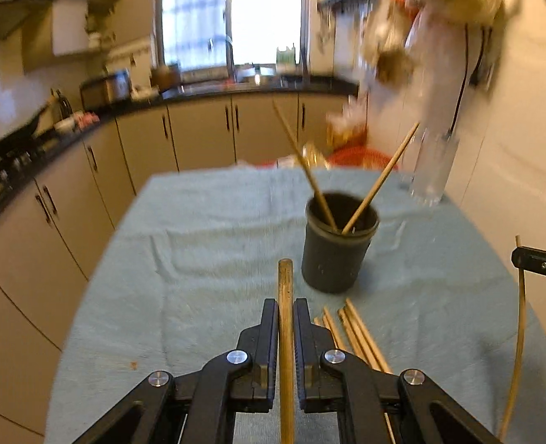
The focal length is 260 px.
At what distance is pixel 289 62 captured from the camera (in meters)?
1.61

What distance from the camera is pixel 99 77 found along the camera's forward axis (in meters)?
1.04

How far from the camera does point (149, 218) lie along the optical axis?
42.7cm

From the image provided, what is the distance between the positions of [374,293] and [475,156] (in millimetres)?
526

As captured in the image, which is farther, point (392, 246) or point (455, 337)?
point (392, 246)

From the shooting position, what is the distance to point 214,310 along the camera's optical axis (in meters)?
0.28

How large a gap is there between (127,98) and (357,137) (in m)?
1.36

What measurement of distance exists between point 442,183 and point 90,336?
66.6 centimetres

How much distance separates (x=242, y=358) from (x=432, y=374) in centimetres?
25.4

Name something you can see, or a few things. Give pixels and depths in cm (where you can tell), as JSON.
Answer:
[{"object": "pale blue cloth", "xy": [213, 229], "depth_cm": 39.9}, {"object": "clear glass", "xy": [433, 171]}, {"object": "dark cup", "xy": [335, 246], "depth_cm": 25.0}, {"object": "chopstick", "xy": [286, 337]}]

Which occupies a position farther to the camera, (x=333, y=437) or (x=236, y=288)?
(x=236, y=288)

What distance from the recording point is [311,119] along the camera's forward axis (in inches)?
53.08

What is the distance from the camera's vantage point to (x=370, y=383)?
5.8cm

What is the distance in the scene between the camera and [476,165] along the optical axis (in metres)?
0.50

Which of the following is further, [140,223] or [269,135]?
[269,135]

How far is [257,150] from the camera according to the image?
57.28 inches

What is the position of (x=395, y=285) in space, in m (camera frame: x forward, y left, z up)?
(0.306, -0.164, -0.083)

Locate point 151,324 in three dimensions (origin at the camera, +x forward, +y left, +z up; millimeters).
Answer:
(261, 146, -118)
